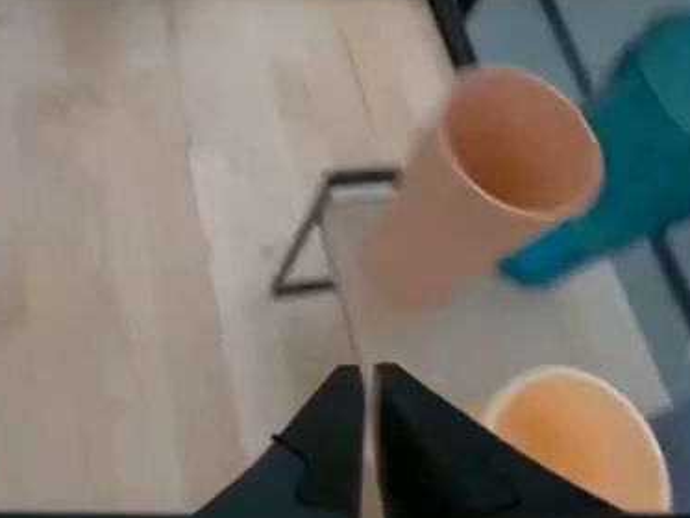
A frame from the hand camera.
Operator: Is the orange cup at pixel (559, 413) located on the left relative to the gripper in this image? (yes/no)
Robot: No.
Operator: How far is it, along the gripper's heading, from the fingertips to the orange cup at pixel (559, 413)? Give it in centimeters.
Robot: In the pointing direction, the distance still to close between the jaws and the orange cup at pixel (559, 413) is 13.0 centimeters.
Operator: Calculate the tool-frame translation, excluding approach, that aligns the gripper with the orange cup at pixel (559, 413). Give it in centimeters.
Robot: In the gripper frame, pointing the fingers straight at the orange cup at pixel (559, 413) calls for a shift of 10.1 centimeters right and 9.0 centimeters down.
